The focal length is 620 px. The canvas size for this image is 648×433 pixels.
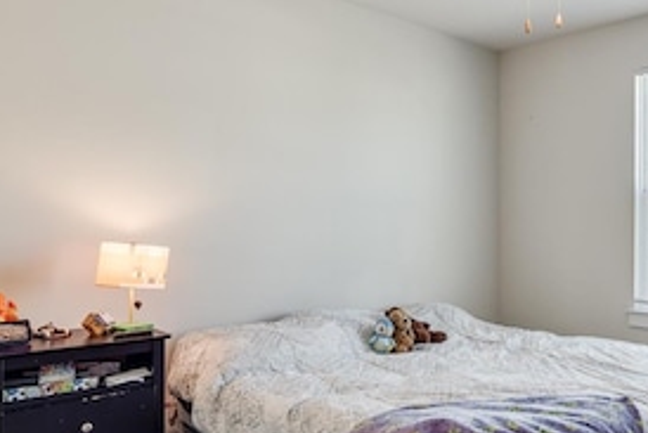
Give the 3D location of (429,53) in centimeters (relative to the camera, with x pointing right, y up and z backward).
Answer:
(80, 119, -445)

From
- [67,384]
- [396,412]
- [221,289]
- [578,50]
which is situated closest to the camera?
[396,412]

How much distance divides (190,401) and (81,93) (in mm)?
1524

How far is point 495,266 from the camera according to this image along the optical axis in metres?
4.87

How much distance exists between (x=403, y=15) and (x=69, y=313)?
268cm

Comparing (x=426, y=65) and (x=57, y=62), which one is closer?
(x=57, y=62)

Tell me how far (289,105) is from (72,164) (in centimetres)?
121

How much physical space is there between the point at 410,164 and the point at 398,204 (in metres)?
0.31

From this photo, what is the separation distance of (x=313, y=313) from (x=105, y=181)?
1.25 metres

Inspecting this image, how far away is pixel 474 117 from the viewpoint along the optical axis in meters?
4.72

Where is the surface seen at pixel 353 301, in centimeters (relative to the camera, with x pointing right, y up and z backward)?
(23, -56, -409)

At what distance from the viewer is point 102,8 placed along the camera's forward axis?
10.8ft

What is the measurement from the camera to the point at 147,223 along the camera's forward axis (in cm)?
341

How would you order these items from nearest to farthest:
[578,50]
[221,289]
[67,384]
[67,384] → [221,289] → [578,50]

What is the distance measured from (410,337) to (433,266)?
46.8 inches

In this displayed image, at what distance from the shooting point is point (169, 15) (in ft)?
11.3

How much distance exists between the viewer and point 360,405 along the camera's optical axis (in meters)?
2.36

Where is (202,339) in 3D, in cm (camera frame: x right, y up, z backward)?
(-55, -61, -328)

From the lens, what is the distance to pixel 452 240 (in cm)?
461

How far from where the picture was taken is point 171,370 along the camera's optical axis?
334 cm

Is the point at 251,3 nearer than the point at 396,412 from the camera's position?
No

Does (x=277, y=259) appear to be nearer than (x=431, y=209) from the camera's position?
Yes

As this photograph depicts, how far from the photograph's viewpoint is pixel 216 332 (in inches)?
131
